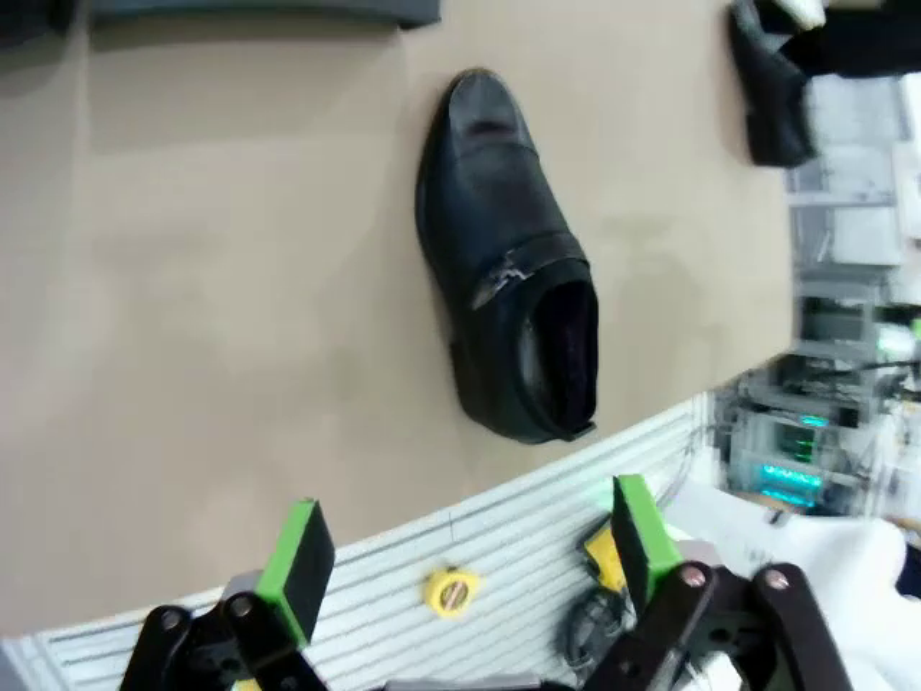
Quick check: width of the dark shoe at (504, 255)?

~4.0 in

Please report the distance between the lens and the dark shoe at (504, 255).

~12.8 in

